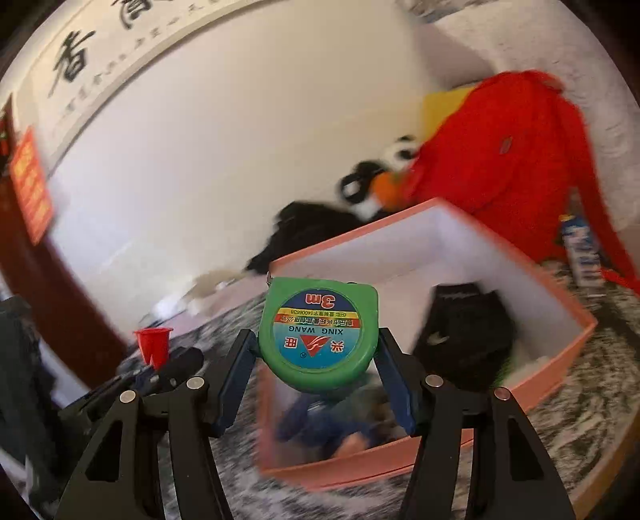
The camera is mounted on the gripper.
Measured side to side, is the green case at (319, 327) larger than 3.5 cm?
Yes.
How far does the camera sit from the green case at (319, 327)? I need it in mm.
105 mm.
